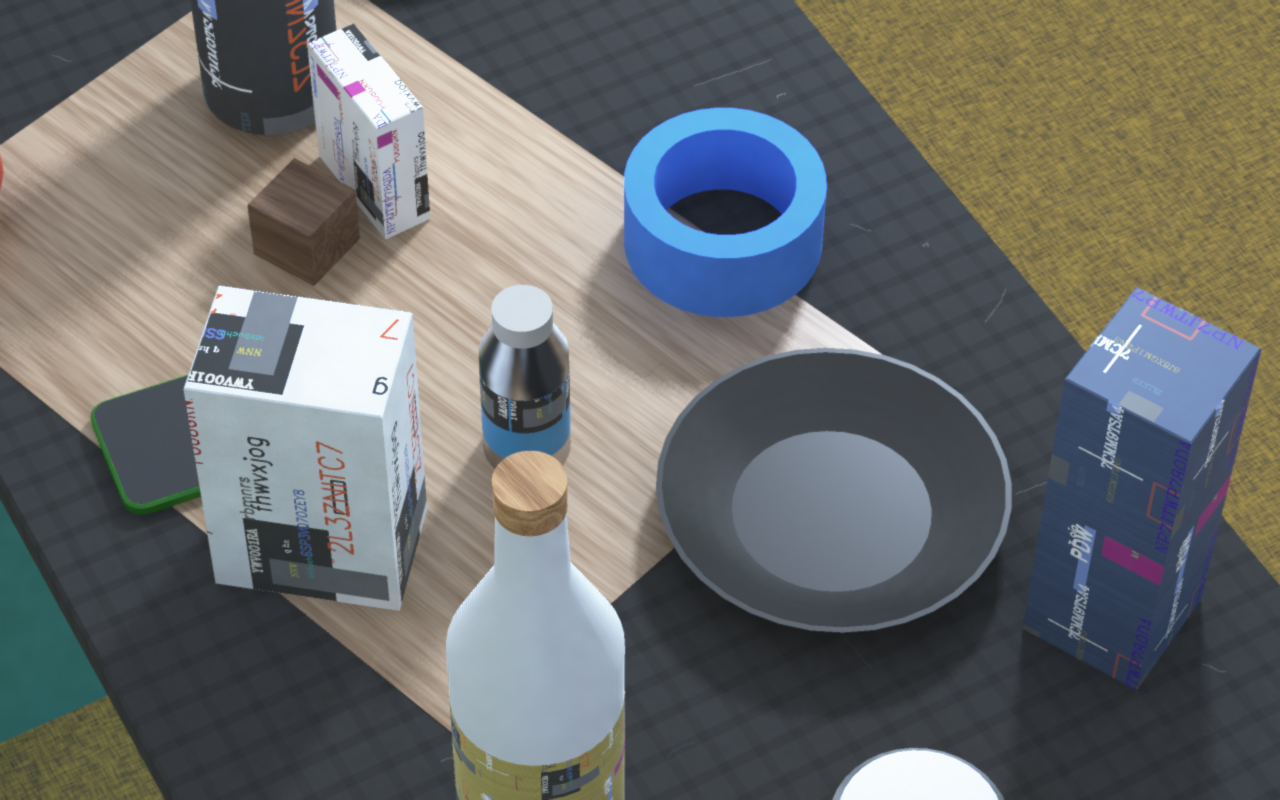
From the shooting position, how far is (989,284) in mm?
1768

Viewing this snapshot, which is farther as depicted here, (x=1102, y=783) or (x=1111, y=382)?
(x=1102, y=783)

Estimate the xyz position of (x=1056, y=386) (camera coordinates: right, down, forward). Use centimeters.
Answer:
(21.8, -0.7, 172.4)

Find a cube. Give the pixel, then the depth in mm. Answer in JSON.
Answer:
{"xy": [304, 221], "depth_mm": 1738}

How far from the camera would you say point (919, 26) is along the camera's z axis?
3.179m

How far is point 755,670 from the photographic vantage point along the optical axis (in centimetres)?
161.2

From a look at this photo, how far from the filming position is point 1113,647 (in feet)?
5.224

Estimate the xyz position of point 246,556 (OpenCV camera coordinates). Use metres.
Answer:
(-0.193, 0.077, 1.618)

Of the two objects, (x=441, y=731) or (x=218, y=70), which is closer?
(x=441, y=731)

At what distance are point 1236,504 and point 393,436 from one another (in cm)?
142.4

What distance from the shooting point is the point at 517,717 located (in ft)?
4.507

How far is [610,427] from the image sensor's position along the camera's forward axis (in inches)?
67.13

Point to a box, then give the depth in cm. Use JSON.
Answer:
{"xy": [1137, 485], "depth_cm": 149.5}

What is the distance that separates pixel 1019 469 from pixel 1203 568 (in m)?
0.124

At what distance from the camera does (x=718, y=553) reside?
1.641 m

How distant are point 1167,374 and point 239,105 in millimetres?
586

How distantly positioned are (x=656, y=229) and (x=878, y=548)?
211 mm

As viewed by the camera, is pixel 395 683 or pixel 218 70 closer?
pixel 395 683

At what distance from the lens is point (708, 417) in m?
1.685
